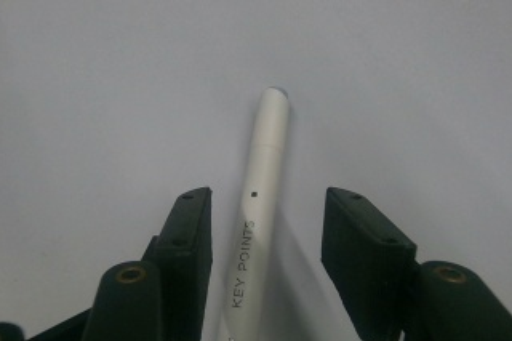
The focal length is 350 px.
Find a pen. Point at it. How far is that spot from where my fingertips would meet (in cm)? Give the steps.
Where the fingertips would meet: at (257, 212), depth ≈ 11.2 cm
Pen: at (263, 184), depth ≈ 12.8 cm
Ahead = object depth − fingertip depth = 12.8 − 11.2 = 1.6 cm
Right of the fingertips ≈ 0.3 cm
Down from the fingertips ≈ -0.9 cm
Total distance = √(ahead² + right² + down²) = √(1.6² + 0.3² + (-0.9)²) = 1.9 cm
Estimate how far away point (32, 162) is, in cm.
14.9
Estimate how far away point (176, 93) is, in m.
0.158
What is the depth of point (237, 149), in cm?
14.5
